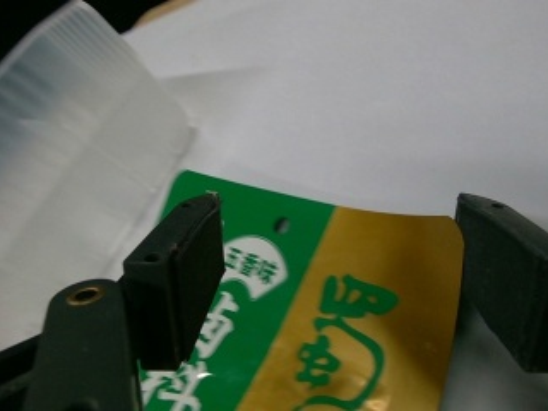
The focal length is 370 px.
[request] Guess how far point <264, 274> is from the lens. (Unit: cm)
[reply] 14.6
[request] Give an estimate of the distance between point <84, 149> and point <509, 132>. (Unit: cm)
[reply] 20.2
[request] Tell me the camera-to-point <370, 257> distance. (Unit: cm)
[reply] 12.0
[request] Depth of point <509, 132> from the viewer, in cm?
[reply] 12.3
